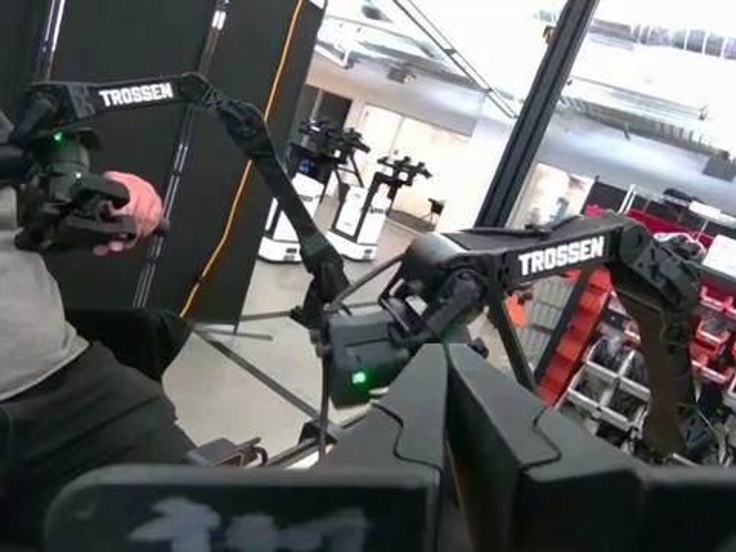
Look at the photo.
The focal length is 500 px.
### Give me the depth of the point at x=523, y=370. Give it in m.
0.70 m.

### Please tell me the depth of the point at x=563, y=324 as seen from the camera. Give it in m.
2.37 m.

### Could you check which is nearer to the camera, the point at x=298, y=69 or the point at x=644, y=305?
The point at x=644, y=305.

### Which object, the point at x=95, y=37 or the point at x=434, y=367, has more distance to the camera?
The point at x=95, y=37.

